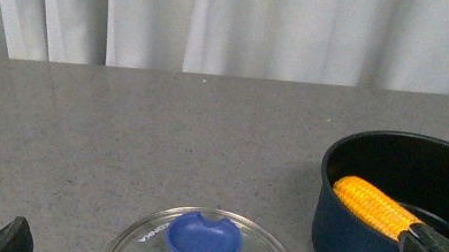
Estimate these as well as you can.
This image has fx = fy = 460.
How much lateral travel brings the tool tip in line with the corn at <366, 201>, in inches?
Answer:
The side offset from the fingertips to the corn at <366, 201> works out to 6.4 inches right.
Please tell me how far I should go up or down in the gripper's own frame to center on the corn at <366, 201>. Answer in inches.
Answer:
The TCP, moving up or down in the gripper's own frame to center on the corn at <366, 201>, needs to go 7.0 inches down.
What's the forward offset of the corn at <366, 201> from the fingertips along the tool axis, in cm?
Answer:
Only counting the approach direction, the corn at <366, 201> is forward of the fingertip plane by 24.2 centimetres.
